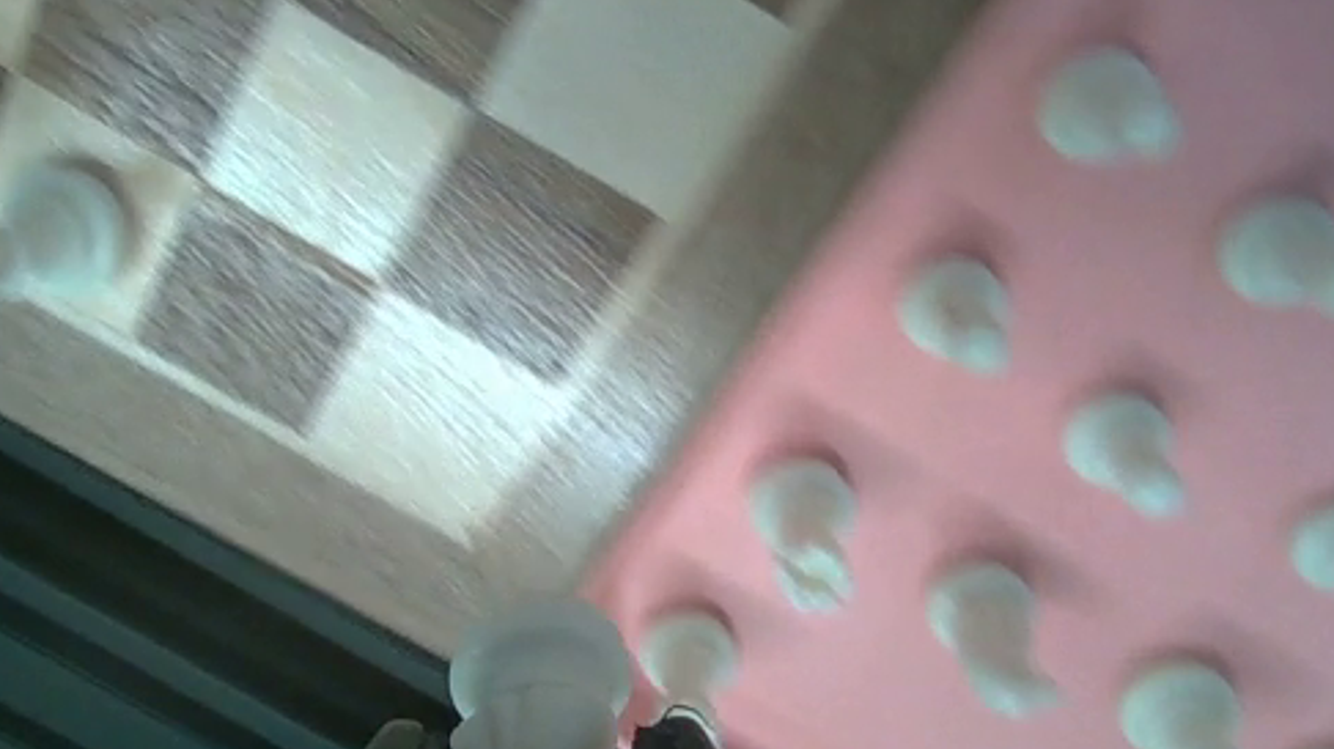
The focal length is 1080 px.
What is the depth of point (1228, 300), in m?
0.165
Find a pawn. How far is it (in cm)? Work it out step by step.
Location: (1283, 251)
Opposite edges: (1296, 305), (1314, 202)
Size in pixels = √((1314 - 1296)² + (305 - 202)²) = 105 px
Real size ≈ 1.5 cm
Depth = focal length × real size / size in pixels = 1080 × 1.5 / 105 = 15.4 cm
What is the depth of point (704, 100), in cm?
14.4
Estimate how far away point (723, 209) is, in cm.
14.9
